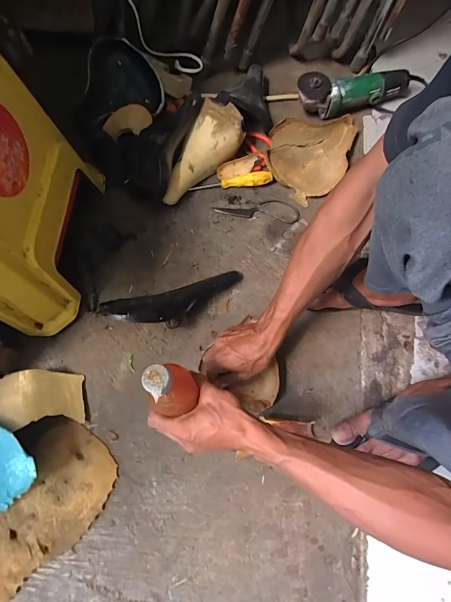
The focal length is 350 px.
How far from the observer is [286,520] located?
54.8 cm

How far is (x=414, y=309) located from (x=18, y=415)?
0.681 metres

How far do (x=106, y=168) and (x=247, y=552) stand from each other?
28.97 inches

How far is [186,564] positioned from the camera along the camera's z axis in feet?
1.730

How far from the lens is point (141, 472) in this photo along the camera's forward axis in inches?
22.41

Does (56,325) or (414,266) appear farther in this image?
(56,325)

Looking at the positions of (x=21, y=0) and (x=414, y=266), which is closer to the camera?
(x=414, y=266)

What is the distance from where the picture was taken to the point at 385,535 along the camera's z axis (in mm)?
336

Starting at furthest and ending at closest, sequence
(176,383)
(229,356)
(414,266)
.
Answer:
(229,356), (176,383), (414,266)

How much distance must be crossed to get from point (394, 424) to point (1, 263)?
1.844 ft

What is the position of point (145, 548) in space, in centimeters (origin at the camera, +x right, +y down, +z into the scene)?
(-12.3, 37.7, 53.4)

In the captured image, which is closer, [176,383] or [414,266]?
[414,266]

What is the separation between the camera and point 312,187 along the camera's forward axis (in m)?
0.746

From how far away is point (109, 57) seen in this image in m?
0.757

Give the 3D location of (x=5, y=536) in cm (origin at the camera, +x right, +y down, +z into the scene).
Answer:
(-33.2, 35.5, 52.8)

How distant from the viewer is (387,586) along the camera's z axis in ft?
1.675

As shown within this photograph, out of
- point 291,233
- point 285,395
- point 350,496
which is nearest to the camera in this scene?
point 350,496

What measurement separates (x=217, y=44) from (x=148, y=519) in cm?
97.2

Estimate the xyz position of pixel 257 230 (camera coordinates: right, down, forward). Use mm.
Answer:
(65, -145, 720)

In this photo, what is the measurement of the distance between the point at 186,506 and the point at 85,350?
0.315m

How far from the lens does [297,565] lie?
1.727 ft

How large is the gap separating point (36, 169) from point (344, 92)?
661mm

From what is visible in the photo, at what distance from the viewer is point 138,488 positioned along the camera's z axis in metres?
0.560
